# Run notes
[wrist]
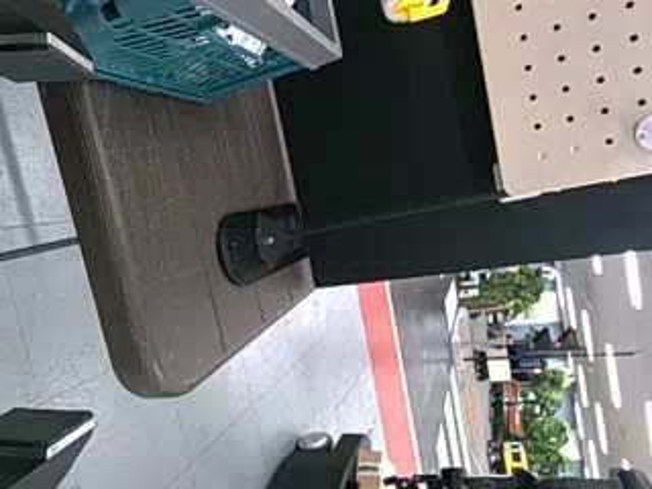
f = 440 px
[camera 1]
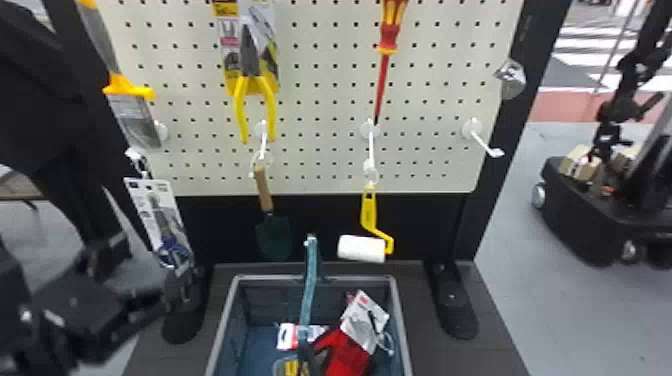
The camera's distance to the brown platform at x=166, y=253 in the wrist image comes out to 35.9 cm.
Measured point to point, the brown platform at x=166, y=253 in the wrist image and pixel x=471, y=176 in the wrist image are 34.5 cm apart.
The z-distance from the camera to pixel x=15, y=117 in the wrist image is 98.2 cm.
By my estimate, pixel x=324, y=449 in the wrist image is 194.6 cm from the camera.
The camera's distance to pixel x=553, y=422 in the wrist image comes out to 565.5 cm.
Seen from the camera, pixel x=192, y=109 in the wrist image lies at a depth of 42.3 cm.
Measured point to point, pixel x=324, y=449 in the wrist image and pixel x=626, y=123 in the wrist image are 185.0 cm apart.
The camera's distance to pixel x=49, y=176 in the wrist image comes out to 104.6 cm.
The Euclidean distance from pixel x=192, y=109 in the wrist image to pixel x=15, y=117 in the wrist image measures 82.7 cm.
